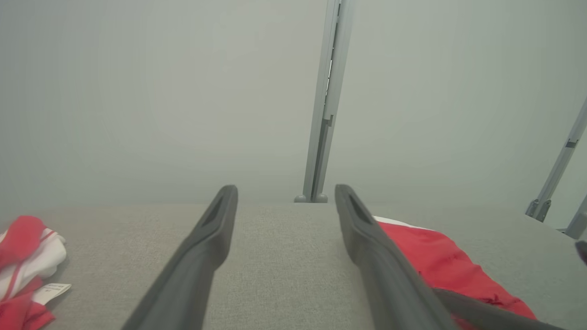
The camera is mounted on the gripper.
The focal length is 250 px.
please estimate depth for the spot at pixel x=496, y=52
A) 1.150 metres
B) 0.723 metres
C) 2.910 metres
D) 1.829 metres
B)
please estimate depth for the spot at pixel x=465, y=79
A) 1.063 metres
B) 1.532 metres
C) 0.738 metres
C)
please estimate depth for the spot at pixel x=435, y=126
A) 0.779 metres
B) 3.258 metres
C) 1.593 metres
A)
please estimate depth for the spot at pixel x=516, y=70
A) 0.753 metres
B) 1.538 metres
A)
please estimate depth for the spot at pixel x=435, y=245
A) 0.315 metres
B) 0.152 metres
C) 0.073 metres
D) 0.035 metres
A)
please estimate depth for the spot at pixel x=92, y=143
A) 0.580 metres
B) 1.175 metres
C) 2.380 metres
A)
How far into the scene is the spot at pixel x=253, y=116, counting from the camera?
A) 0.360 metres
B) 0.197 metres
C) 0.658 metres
C)
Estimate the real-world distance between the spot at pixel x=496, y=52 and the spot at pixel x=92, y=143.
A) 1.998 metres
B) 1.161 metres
B)
